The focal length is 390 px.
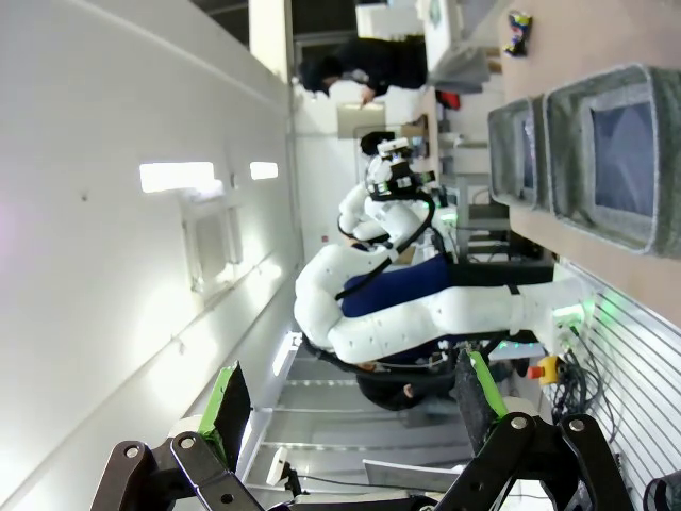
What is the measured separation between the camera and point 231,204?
3.185 meters

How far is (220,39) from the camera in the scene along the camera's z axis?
3.116 metres

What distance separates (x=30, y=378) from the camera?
1.170 meters

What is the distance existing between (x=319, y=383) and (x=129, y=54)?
356.4 cm

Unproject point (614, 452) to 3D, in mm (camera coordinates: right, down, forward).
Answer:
(603, 409, 623)

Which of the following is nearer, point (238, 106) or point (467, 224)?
point (467, 224)

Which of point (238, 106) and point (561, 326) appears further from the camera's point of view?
point (238, 106)

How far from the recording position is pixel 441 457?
3.094 metres

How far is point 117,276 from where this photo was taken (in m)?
1.818

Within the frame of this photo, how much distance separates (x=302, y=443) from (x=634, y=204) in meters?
3.470

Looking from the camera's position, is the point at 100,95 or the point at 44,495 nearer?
the point at 44,495

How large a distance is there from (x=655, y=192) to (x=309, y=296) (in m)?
0.818

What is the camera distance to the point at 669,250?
0.328 m

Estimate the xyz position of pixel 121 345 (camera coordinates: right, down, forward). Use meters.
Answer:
(-1.117, 0.415, 1.779)

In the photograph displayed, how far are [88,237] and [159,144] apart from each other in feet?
2.934

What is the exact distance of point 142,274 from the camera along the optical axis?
2028 mm

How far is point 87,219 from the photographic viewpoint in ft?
5.322
